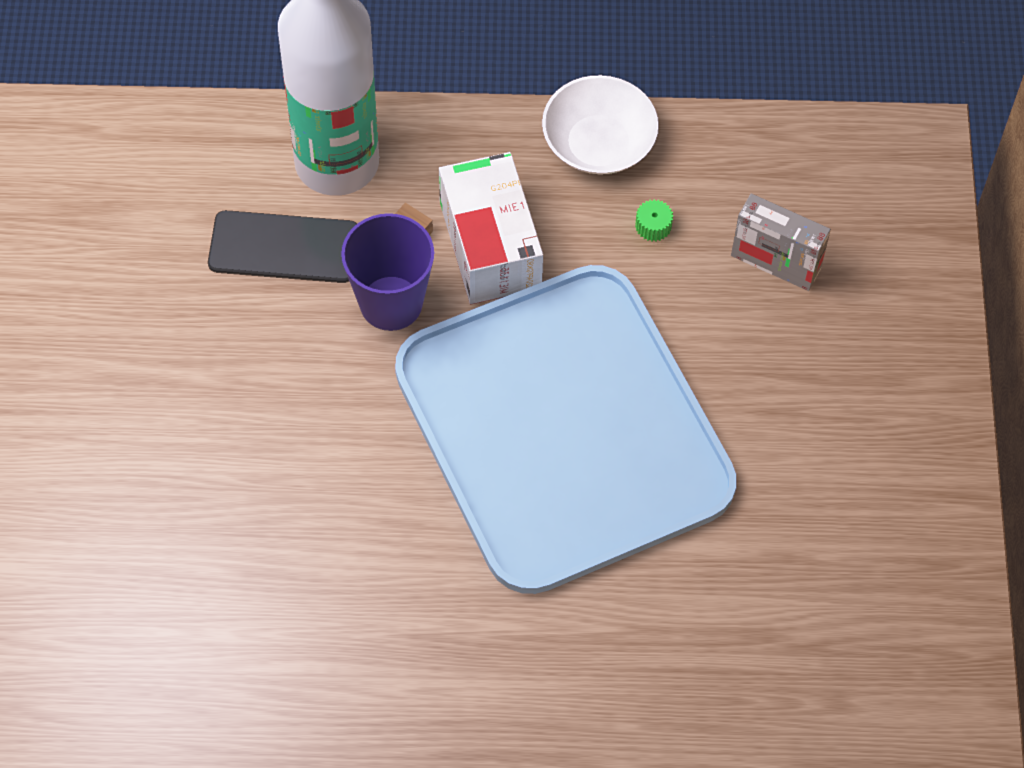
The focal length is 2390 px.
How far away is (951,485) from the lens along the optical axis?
2313 millimetres

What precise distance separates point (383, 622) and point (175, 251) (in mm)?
458

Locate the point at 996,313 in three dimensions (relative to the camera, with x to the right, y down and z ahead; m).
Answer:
(0.527, -0.077, 2.601)

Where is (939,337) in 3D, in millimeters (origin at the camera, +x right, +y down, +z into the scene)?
(427, -46, 2388)

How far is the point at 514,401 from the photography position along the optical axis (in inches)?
92.32

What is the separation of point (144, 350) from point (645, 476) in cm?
51.2

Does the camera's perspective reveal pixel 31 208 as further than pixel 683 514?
Yes

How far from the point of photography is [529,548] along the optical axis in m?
2.273

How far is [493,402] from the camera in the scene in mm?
2344

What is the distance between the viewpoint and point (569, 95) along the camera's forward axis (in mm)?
2486

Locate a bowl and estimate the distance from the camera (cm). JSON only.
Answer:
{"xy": [600, 124], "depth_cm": 249.5}

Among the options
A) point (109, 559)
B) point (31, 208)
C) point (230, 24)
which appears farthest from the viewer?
point (230, 24)

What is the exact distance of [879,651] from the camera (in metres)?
2.233

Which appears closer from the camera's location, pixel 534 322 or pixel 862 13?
pixel 534 322

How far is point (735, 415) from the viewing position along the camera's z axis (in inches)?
92.30

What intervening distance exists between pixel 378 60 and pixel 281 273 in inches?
46.55

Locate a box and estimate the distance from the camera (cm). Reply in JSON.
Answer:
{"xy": [780, 242], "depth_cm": 236.0}

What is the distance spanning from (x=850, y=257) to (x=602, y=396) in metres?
0.302

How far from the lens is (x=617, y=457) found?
7.606ft
